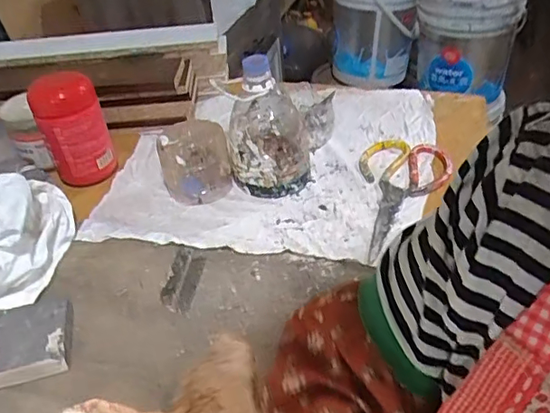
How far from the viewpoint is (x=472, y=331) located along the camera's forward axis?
0.843 feet

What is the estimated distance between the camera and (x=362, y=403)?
0.307 m

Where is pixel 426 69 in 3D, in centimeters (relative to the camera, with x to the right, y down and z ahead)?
(47.4, -42.9, 165.6)

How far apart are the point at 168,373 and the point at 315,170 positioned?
364 millimetres

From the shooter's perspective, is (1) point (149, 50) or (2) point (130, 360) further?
(1) point (149, 50)

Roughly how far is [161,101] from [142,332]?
39.6 cm

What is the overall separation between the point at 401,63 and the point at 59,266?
5.115ft

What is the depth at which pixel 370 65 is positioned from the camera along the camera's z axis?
1.879 meters

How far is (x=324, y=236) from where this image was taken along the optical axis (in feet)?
2.073

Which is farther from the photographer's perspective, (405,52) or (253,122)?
(405,52)

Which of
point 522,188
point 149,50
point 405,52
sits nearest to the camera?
point 522,188

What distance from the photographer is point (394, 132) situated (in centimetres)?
79.8

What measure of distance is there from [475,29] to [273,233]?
114.1 cm

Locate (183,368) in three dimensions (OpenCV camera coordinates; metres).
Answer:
(-0.085, 0.149, 0.488)

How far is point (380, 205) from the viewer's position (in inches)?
25.98

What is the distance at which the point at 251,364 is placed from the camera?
1.177 feet

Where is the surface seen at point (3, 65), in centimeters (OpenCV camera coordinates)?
(-40.1, -20.8, 78.1)

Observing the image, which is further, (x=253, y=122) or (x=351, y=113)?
(x=351, y=113)

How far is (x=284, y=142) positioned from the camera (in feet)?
2.153

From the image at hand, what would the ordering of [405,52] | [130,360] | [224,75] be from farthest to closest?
1. [405,52]
2. [224,75]
3. [130,360]

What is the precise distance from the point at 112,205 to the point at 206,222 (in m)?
0.127

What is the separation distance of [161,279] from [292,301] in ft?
0.481

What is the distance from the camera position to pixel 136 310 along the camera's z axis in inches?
21.65
